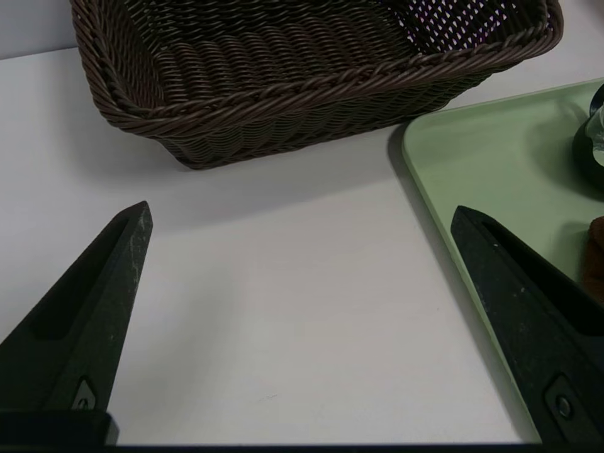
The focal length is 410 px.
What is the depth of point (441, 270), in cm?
28.3
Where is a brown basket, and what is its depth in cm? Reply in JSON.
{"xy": [242, 79], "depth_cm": 34.4}
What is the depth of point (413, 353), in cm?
25.8
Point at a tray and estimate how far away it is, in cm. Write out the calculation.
Pixel: (486, 150)
Endpoints: (501, 100), (580, 265)
Size in pixels = sqrt((580 - 501)^2 + (265 - 100)^2) = 183 px
Actual size ≈ 14.8 cm
Distance from the camera = focal length * actual size / size in pixels = 410 * 14.8 / 183 = 33.2 cm
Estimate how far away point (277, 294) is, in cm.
27.4
